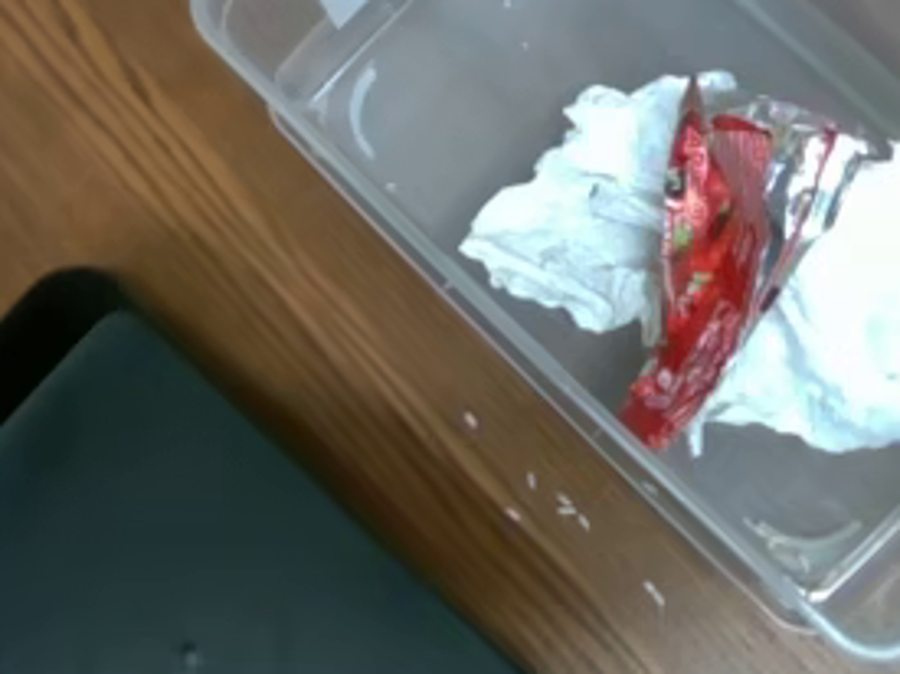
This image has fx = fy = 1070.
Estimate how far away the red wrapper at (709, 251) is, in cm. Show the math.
Actual span: about 11.2 cm
Opposite edges: (676, 434), (735, 116)
Span in the image = sqrt((735 - 676)^2 + (434 - 116)^2) = 323 px
Depth = focal length * actual span / span in the image = 1070 * 11.2 / 323 = 37.1 cm
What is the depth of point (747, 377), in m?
0.403
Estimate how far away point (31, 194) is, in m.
0.460
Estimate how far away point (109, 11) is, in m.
0.472
